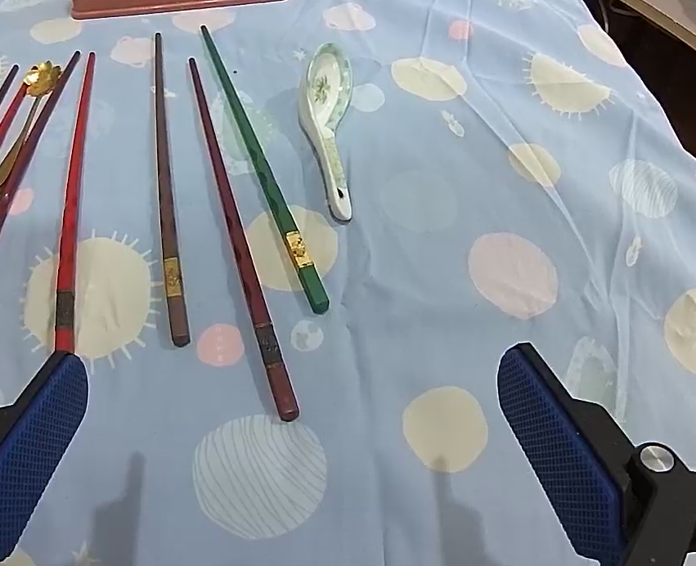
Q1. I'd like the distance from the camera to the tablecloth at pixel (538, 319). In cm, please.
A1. about 22.3 cm

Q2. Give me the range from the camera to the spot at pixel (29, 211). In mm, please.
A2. about 222 mm

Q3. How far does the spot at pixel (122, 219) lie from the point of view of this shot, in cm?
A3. about 22.9 cm

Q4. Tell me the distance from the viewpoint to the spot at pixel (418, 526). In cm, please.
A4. about 16.9 cm

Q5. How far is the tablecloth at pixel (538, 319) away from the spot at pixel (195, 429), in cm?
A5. about 15.5 cm

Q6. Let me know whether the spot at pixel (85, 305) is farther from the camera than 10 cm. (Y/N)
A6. Y

